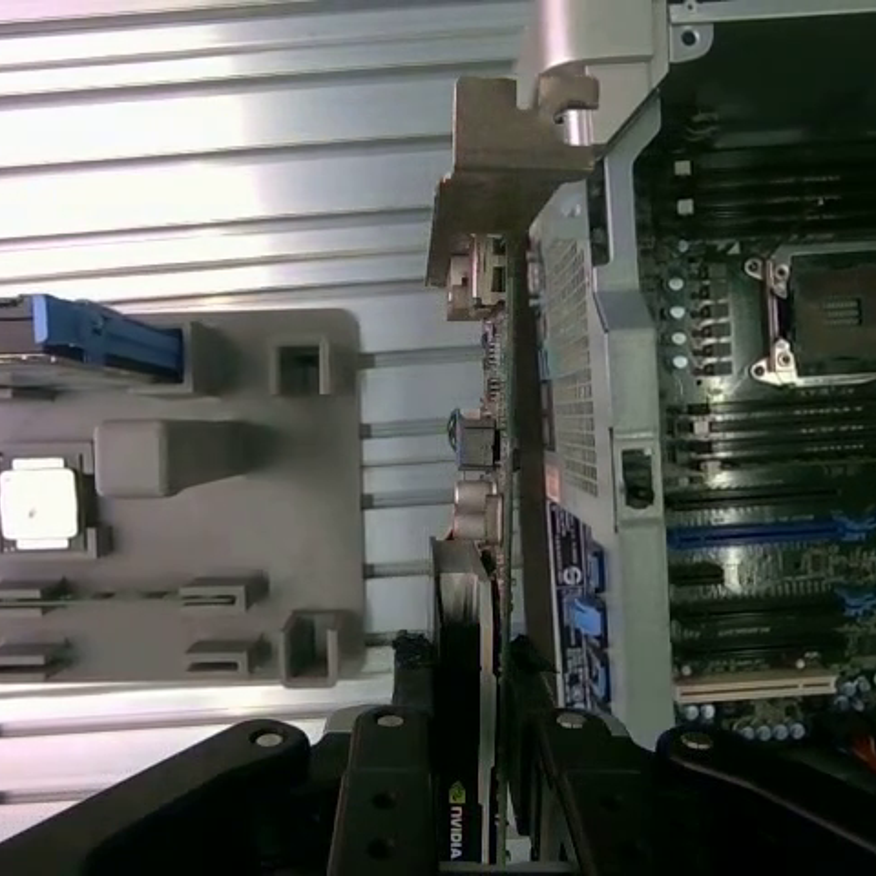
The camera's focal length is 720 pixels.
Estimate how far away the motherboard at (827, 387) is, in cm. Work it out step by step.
True size ≈ 30.9 cm
Endpoints: (827, 143), (827, 716)
Size in pixels = 716 - 143 = 573 px
Depth = focal length · true size / size in pixels = 720 · 30.9 / 573 = 38.8 cm
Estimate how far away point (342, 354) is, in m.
0.403
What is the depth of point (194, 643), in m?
0.401
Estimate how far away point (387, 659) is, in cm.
41.3
